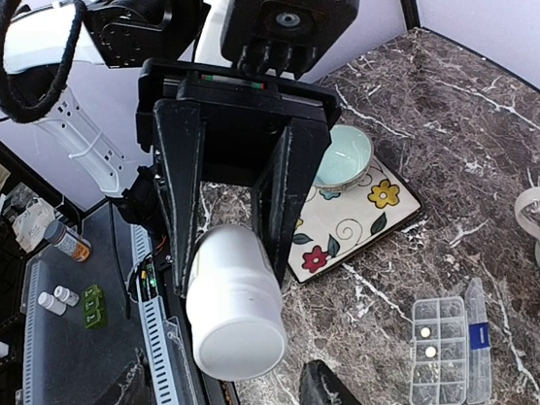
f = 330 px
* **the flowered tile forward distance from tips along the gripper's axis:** 34.3 centimetres
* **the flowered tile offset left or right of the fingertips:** right by 16.5 centimetres
